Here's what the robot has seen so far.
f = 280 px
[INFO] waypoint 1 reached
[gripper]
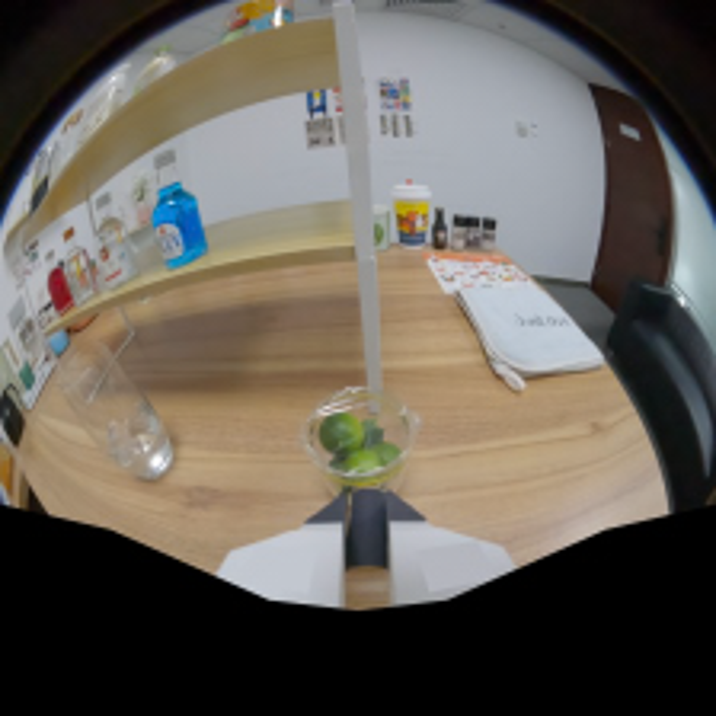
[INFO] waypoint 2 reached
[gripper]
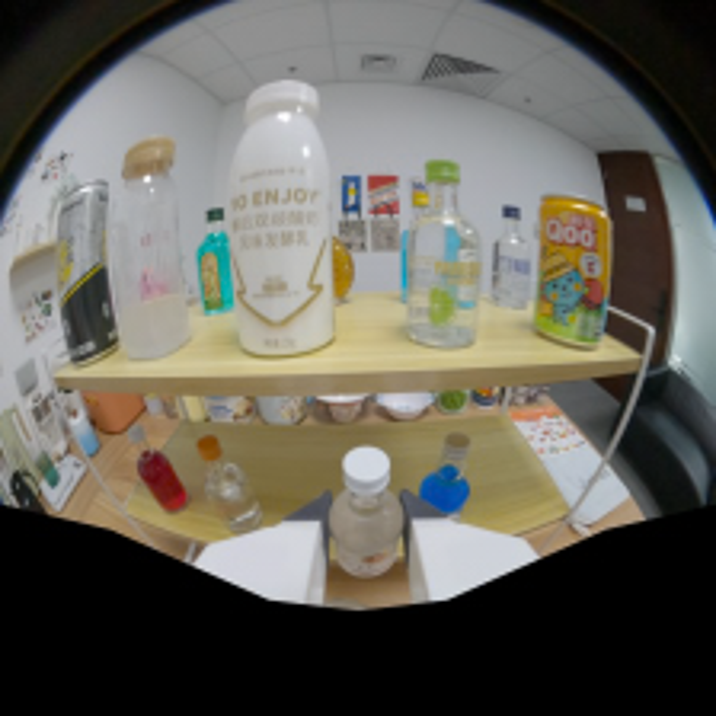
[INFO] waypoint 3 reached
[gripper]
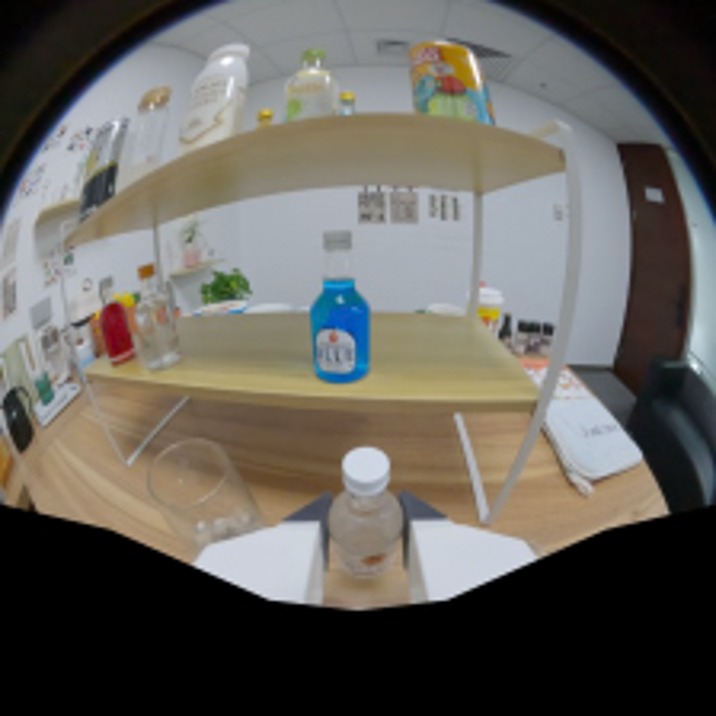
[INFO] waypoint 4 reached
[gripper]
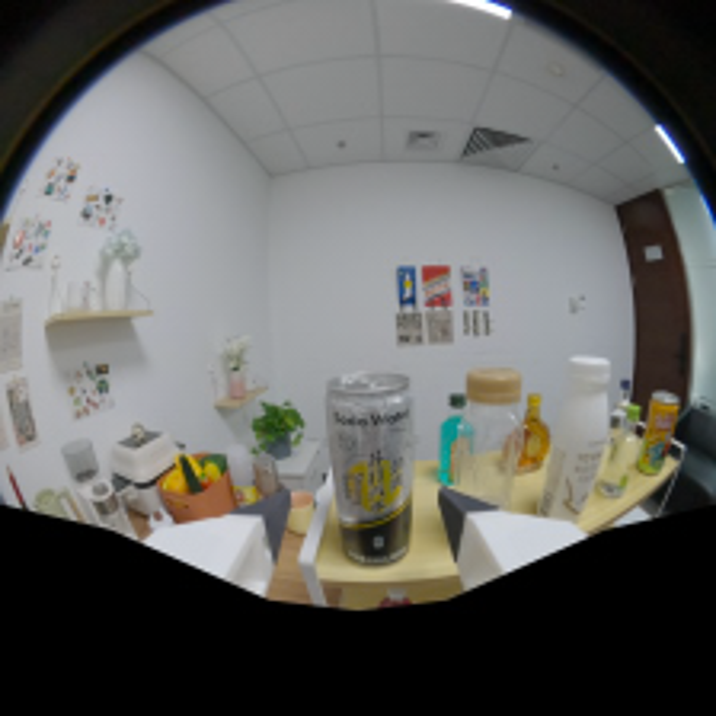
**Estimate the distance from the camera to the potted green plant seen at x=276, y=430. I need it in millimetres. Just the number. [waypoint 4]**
1325

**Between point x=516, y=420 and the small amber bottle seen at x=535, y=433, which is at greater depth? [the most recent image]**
small amber bottle seen at x=535, y=433

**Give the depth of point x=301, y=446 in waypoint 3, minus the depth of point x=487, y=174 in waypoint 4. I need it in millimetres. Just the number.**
-1376

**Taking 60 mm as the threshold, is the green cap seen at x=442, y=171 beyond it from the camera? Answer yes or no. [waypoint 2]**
yes

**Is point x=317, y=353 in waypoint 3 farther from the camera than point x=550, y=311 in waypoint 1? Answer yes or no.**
no

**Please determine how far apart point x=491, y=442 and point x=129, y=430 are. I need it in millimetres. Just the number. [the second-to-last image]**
584

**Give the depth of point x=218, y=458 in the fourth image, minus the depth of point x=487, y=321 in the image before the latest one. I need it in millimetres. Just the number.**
110

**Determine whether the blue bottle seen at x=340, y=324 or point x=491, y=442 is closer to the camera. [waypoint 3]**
blue bottle seen at x=340, y=324

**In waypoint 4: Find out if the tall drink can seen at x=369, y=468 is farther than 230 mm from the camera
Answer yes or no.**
no

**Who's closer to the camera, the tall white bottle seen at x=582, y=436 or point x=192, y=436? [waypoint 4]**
tall white bottle seen at x=582, y=436

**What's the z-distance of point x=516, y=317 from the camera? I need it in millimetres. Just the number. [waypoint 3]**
1917

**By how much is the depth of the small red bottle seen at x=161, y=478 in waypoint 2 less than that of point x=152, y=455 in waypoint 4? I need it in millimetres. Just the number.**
377

